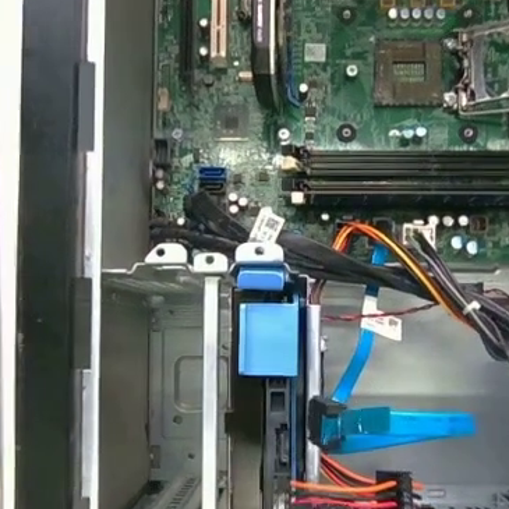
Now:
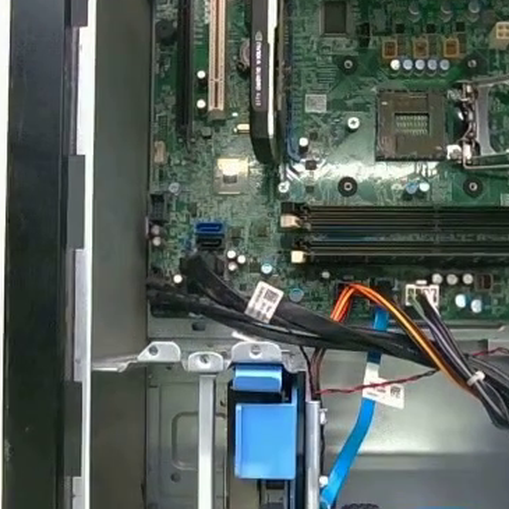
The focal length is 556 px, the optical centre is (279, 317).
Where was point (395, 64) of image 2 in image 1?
[393, 13]
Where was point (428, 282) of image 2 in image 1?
[425, 222]
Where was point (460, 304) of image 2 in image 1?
[457, 246]
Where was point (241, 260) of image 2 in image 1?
[243, 202]
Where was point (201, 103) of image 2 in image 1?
[203, 51]
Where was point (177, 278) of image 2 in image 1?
[181, 220]
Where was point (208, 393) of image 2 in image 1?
[213, 295]
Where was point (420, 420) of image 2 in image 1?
[418, 363]
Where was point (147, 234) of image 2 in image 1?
[150, 178]
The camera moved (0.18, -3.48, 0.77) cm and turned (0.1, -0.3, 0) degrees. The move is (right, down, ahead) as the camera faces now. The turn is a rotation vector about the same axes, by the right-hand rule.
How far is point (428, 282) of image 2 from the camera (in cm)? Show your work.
Same point in image 1: (425, 222)
Lens distortion: small
Without the rotation = (425, 222) rotated by (-0.1, 0.3, 0) degrees = (428, 223)
Parallax in y = 223 - 282 = -59 px
Pixels from centre = 223 - 317 = -94 px
Depth = (focal length · move down - pixels from centre · move ahead) / parallax = (556 · (-3.48) - (-94) · 0.77) / (-59) = (-1934.88 - (-72.38)) / (-59) = -1862.5 / (-59) = 31.6 cm
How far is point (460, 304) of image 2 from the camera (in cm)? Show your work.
Same point in image 1: (457, 246)
Lens distortion: small
Without the rotation = (457, 246) rotated by (-0.1, 0.3, 0) degrees = (460, 247)
Parallax in y = 247 - 304 = -57 px
Pixels from centre = 247 - 317 = -70 px
Depth = (focal length · move down - pixels from centre · move ahead) / parallax = (556 · (-3.48) - (-70) · 0.77) / (-57) = (-1934.88 - (-53.9)) / (-57) = -1880.98 / (-57) = 33.0 cm
